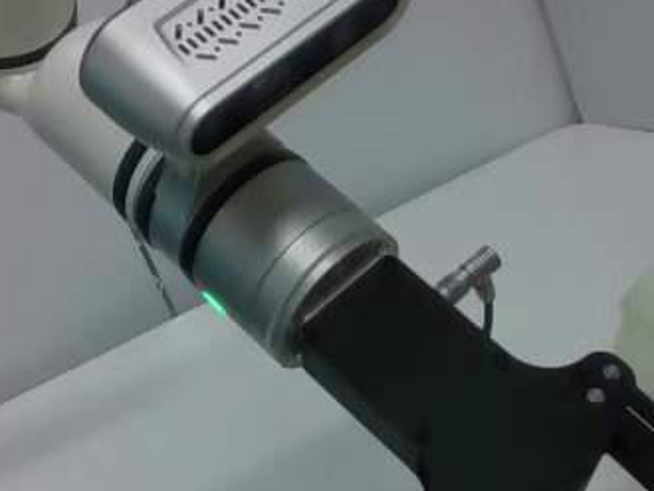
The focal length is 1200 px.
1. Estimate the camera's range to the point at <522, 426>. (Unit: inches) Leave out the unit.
13.1
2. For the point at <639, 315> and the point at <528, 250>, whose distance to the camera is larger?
point at <528, 250>
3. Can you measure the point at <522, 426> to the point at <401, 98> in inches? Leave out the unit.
24.6
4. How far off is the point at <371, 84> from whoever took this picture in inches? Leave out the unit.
36.6
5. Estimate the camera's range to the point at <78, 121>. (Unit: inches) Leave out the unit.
15.9
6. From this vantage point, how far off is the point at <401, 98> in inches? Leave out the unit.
36.9
